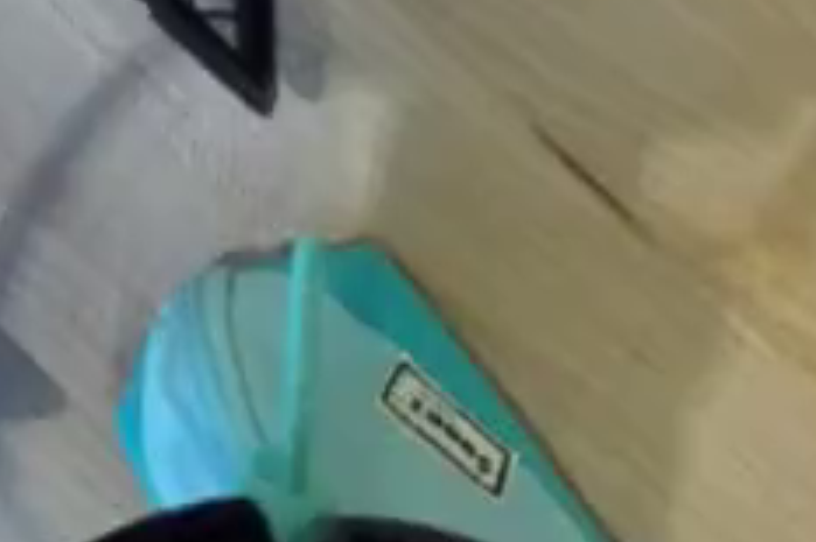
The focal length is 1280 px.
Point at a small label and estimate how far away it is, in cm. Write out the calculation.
Position in the image: (425, 410)
Edge pixels: (389, 379), (507, 483)
Span in pixels = sqrt((507 - 389)**2 + (483 - 379)**2) = 157 px
Actual span ~ 3.3 cm
Distance = focal length * actual span / span in pixels = 1280 * 3.3 / 157 = 26.9 cm
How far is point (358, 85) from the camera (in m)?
0.29
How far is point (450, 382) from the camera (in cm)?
28.6
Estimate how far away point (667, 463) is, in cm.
31.2
